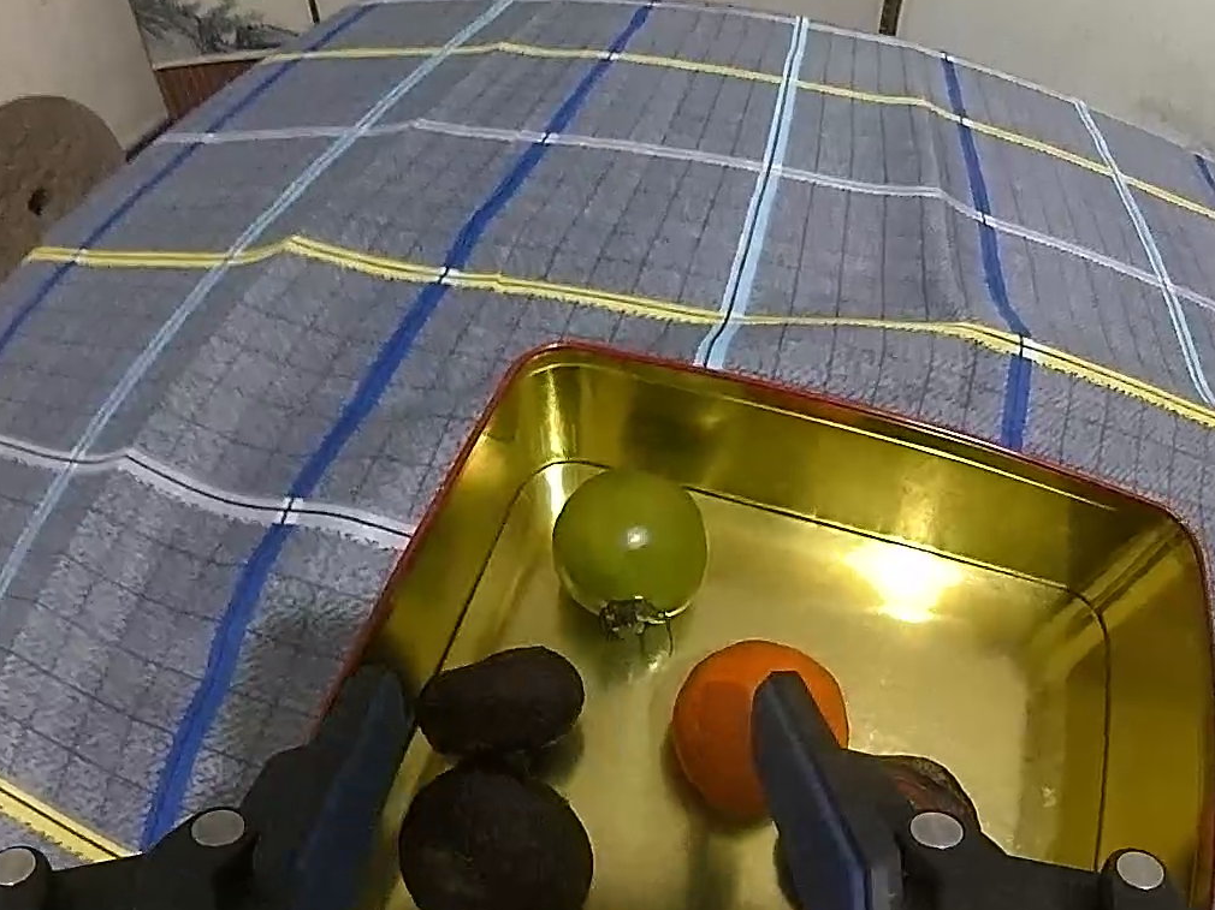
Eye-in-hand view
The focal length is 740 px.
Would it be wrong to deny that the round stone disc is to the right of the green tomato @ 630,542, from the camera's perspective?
no
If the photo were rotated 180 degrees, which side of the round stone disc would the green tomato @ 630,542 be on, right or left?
left
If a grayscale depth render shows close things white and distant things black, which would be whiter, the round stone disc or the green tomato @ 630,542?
the green tomato
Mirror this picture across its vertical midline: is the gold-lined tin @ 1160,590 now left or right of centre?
left
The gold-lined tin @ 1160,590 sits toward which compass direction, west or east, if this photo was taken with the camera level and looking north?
east
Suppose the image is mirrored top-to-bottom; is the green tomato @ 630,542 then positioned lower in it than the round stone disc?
no
